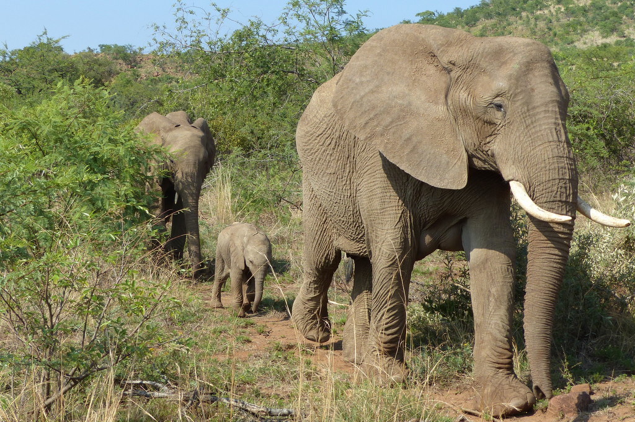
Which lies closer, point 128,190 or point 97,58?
point 128,190

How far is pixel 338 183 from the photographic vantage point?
12.0 m

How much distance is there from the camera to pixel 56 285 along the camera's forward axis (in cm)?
852

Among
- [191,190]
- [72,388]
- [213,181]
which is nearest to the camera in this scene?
[72,388]

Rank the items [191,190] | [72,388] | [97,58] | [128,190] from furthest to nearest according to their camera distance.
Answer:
[97,58] → [191,190] → [128,190] → [72,388]

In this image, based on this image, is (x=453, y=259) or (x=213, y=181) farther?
(x=213, y=181)

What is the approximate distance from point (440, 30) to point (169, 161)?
10.5 metres

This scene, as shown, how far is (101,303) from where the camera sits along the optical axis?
873 centimetres

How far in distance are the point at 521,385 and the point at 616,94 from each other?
15.7m

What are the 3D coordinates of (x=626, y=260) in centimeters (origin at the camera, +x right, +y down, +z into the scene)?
(308, 49, 1429)

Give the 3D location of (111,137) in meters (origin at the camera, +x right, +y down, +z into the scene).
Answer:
(-2.40, -0.85, 16.67)

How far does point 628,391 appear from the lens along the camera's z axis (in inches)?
401

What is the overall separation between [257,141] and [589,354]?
707 inches

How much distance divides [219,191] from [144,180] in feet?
20.5

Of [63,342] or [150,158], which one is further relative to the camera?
[150,158]

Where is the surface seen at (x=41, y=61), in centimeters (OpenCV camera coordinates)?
(-889, -480, 4619)

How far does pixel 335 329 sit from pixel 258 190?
9238 mm

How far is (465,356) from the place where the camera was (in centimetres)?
1157

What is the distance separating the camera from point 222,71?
26.4 meters

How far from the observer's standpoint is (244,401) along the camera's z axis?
9.15m

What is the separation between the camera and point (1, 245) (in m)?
8.77

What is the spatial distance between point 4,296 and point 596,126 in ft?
54.1

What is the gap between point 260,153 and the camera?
2711cm
